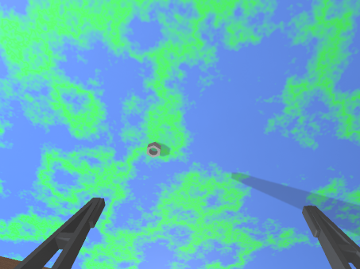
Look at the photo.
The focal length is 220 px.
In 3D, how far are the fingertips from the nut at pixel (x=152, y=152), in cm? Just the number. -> 6.7
